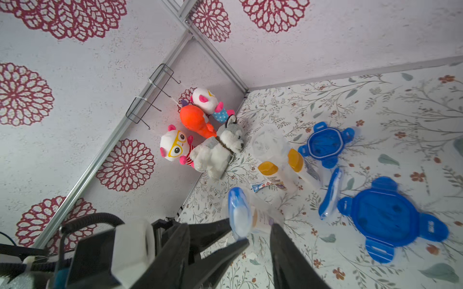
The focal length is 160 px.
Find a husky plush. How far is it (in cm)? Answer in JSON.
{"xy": [211, 155], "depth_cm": 60.0}
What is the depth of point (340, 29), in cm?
41.2
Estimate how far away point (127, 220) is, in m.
0.703
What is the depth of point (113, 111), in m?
0.613
